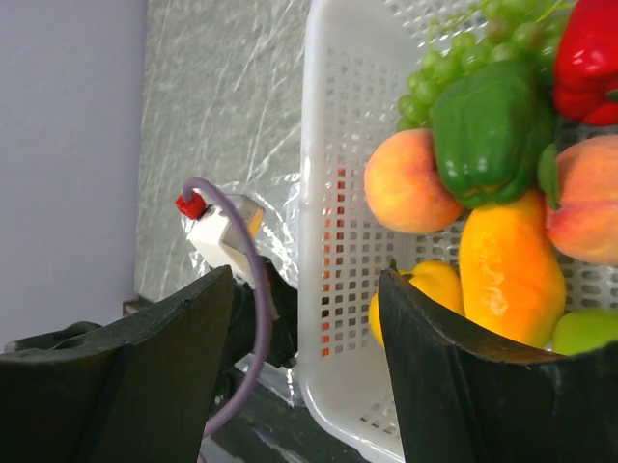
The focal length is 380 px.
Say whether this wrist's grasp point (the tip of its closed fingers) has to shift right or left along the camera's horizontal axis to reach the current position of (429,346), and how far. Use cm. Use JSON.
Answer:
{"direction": "right", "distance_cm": 2.8}

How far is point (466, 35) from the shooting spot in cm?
27.3

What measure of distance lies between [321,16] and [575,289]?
0.272 metres

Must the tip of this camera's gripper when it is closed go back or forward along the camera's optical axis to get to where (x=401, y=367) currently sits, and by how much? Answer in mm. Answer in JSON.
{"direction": "back", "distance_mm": 47}

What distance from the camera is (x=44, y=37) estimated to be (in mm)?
651

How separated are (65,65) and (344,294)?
69.4cm

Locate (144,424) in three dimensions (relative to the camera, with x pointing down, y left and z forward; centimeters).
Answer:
(3.9, 3.4, 7.5)

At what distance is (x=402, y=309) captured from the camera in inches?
3.98

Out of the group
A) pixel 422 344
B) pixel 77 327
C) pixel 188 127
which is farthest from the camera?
pixel 188 127

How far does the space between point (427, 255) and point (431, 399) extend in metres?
0.271

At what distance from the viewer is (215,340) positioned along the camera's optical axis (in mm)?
123

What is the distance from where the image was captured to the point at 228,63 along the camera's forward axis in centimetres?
54.7

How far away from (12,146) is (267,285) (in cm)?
61.0

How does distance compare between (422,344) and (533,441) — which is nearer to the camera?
(533,441)

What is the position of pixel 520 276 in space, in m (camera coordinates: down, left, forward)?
(0.029, -0.128, 0.236)

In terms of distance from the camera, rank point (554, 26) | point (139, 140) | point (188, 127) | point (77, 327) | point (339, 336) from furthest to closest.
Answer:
point (139, 140)
point (188, 127)
point (339, 336)
point (77, 327)
point (554, 26)

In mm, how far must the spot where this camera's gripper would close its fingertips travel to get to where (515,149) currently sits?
154

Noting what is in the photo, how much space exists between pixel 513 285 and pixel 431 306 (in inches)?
6.51

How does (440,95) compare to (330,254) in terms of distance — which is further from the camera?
(330,254)

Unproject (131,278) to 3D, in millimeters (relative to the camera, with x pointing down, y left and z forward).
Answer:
(103, 390, 797)

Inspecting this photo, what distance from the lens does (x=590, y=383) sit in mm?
36

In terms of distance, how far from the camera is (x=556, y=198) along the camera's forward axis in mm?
213

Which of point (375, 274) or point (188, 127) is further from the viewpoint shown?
point (188, 127)

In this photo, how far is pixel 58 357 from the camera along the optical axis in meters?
0.062

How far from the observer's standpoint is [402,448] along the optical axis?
0.103 metres

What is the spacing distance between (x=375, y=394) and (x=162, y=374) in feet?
0.836

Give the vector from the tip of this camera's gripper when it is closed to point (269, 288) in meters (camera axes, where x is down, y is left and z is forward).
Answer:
(0.030, 0.033, 0.162)
